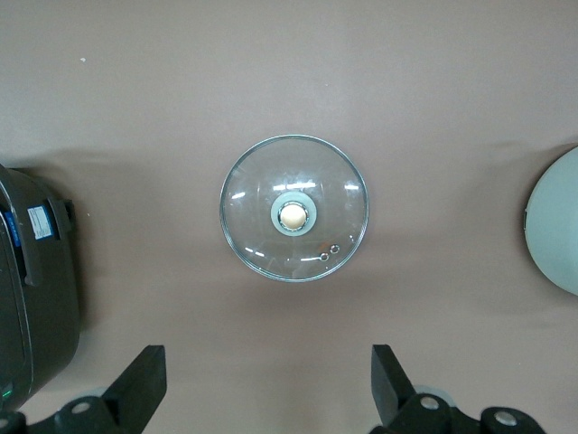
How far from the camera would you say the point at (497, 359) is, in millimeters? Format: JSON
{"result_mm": 595}

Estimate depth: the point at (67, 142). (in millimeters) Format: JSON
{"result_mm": 563}

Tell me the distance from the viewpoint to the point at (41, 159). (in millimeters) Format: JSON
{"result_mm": 569}

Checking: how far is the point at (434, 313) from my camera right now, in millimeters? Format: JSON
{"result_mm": 586}

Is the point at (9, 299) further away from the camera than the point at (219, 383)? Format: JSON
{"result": false}

